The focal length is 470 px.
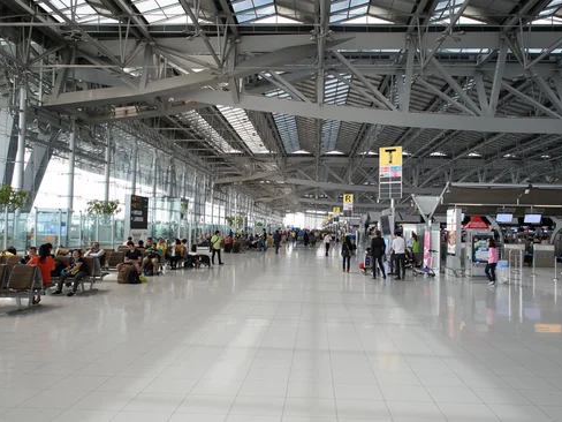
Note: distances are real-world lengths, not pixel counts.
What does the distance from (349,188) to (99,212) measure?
2416 centimetres

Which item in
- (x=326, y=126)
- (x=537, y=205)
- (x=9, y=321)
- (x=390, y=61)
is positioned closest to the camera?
(x=9, y=321)

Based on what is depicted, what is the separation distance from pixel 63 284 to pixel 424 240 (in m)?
14.0

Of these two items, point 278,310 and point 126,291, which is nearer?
point 278,310

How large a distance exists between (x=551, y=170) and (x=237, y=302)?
36.1m

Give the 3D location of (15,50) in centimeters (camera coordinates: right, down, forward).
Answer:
(-929, -564, 1710)

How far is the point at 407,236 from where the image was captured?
21.4 meters

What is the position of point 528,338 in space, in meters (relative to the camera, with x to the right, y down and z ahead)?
(3.96, 2.04, 7.39)

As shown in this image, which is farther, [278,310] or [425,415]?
[278,310]

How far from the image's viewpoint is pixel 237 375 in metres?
5.35

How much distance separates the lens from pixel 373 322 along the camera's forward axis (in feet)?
28.5

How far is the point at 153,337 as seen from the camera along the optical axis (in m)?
7.26

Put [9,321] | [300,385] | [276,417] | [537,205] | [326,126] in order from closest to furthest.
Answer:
[276,417]
[300,385]
[9,321]
[537,205]
[326,126]

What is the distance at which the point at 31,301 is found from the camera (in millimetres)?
9787

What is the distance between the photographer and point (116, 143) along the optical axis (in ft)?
91.8

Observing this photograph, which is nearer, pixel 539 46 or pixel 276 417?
pixel 276 417

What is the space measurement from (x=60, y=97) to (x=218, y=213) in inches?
1432

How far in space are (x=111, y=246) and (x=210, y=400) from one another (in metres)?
19.5

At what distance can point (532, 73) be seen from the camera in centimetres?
1420

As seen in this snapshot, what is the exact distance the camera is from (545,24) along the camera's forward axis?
13.2 meters

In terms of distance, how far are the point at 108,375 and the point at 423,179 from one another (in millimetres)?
42898

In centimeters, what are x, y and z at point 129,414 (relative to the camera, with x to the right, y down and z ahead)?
(-133, 179, 425)

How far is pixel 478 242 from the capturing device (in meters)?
16.9
